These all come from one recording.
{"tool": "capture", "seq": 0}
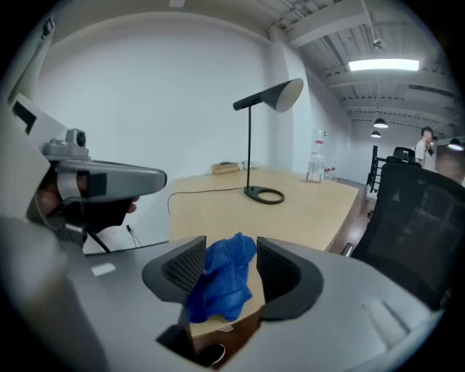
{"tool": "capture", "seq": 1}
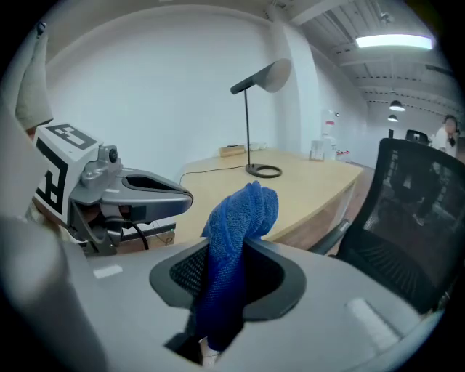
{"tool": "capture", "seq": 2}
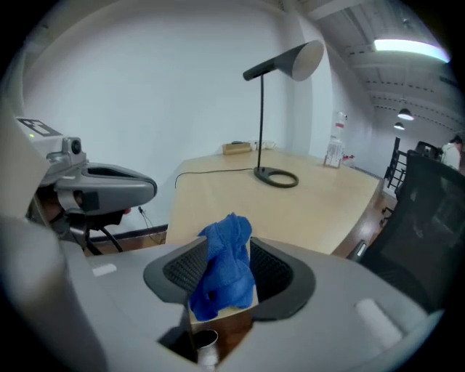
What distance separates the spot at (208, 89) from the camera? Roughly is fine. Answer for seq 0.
It's roughly 33 inches from the lens.
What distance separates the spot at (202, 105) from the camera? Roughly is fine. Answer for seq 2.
Its depth is about 31 inches.
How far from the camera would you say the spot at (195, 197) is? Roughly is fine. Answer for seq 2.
I'd say 14 inches.
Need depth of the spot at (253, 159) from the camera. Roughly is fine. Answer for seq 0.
49 inches, roughly.
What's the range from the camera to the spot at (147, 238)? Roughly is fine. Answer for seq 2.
Looks like 42 inches.
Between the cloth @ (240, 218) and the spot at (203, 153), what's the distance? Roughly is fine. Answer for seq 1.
Estimated: 42 inches.
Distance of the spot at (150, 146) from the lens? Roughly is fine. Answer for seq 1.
The spot at (150, 146) sits about 34 inches away.
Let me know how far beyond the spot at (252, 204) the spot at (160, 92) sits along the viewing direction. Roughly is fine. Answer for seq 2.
The spot at (160, 92) is 13 inches farther back.
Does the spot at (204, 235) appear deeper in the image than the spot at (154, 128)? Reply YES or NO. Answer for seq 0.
NO
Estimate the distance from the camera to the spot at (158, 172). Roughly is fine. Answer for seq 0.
Approximately 4 inches.
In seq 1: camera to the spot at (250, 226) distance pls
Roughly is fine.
Approximately 4 inches.
